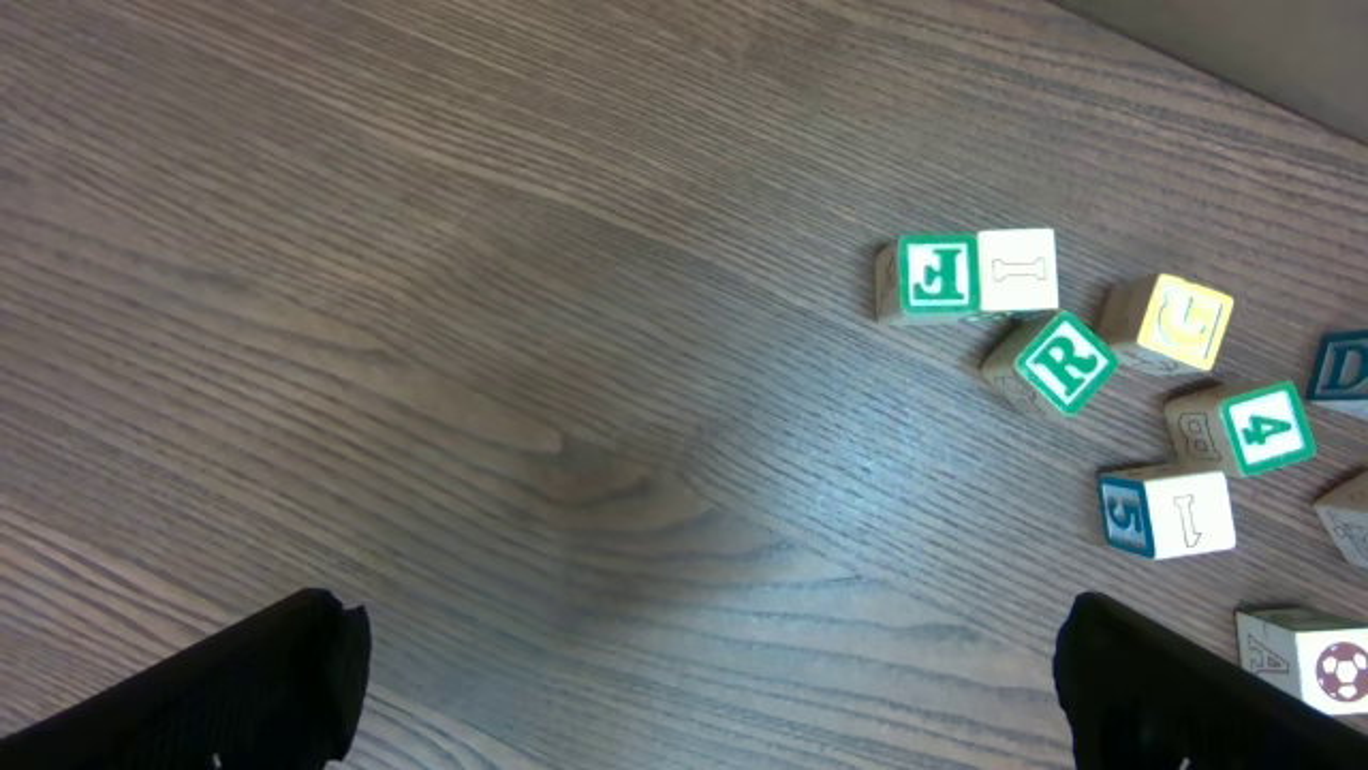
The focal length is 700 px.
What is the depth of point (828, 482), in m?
0.284
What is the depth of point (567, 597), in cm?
28.0
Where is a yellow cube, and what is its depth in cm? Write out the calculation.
Pixel: (1166, 317)
Edge pixels: (1147, 370), (1179, 279)
Apparent span = sqrt((1179 - 1147)^2 + (370 - 279)^2) = 96 px
True span: about 3.6 cm
Depth = focal length * true span / apparent span = 700 * 3.6 / 96 = 26.2 cm
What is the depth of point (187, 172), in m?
0.287
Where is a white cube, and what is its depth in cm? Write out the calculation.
Pixel: (1166, 501)
Edge pixels: (1161, 467), (1172, 557)
Apparent span = sqrt((1172 - 1161)^2 + (557 - 467)^2) = 91 px
True span: about 3.3 cm
Depth = focal length * true span / apparent span = 700 * 3.3 / 91 = 25.4 cm
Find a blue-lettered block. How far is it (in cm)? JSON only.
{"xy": [1337, 388], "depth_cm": 27.4}
